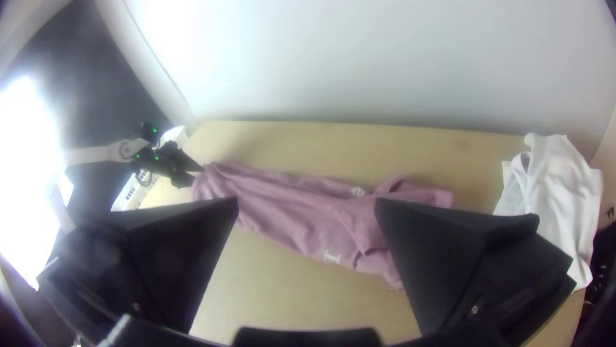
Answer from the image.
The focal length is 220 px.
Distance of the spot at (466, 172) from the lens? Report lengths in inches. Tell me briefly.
Roughly 12.2 in.
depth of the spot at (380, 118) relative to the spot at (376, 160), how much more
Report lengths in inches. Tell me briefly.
I'd say 7.4 in.
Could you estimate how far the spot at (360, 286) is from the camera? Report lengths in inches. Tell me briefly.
It's 10.3 in away.
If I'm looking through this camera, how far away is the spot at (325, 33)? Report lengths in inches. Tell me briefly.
Somewhere near 18.7 in.
